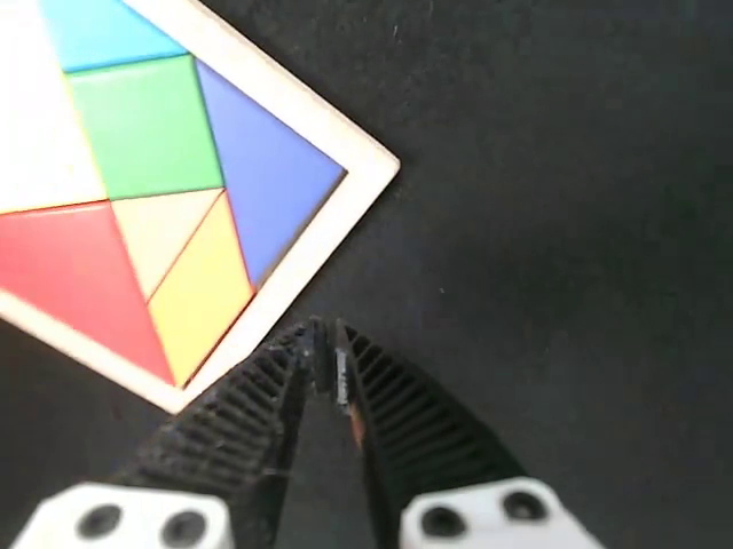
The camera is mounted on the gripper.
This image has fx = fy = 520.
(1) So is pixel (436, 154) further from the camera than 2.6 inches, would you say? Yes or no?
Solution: Yes.
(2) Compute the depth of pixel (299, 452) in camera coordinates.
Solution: 20.5 centimeters.
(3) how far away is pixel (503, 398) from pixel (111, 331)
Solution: 14.0 centimeters.
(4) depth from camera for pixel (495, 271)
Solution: 17.2 centimeters.
